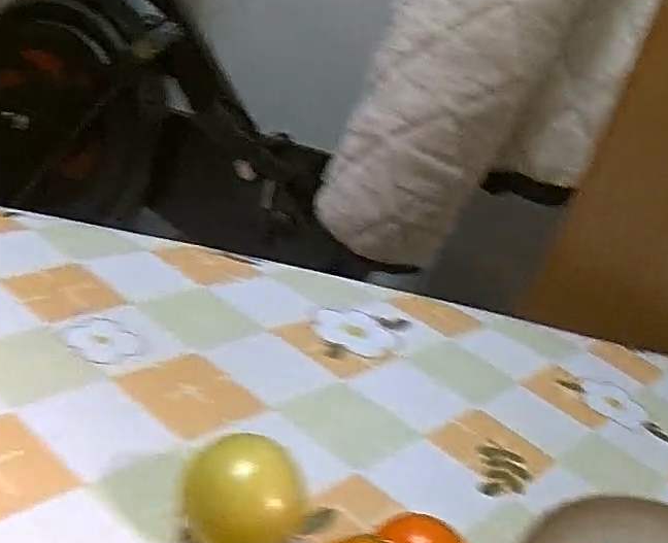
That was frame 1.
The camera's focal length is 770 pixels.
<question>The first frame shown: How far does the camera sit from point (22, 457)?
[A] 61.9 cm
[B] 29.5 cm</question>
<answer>[B]</answer>
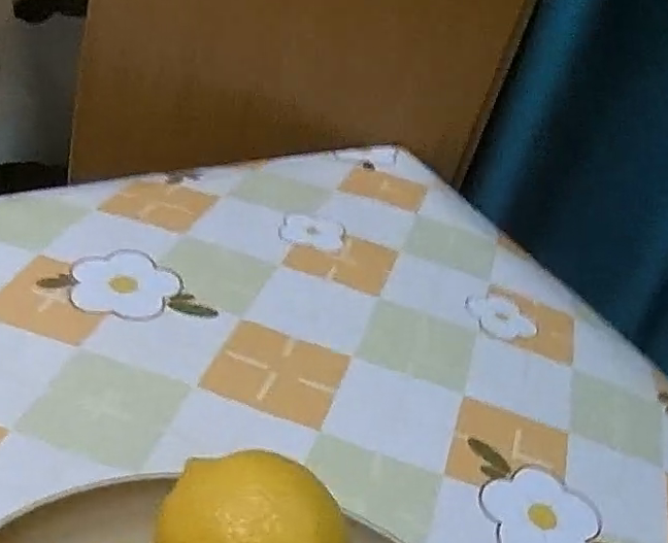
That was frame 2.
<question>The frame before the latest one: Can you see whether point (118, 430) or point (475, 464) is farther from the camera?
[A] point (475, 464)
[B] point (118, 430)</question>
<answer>[A]</answer>
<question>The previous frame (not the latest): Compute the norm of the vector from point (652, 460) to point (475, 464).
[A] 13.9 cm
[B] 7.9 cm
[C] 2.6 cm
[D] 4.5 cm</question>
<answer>[A]</answer>
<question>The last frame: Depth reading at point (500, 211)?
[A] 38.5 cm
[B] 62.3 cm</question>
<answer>[B]</answer>
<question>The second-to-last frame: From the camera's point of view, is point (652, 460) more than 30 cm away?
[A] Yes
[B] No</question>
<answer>[A]</answer>
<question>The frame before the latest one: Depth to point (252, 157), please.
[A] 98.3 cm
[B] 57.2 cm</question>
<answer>[A]</answer>
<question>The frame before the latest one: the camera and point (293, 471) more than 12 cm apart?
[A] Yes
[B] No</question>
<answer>[A]</answer>
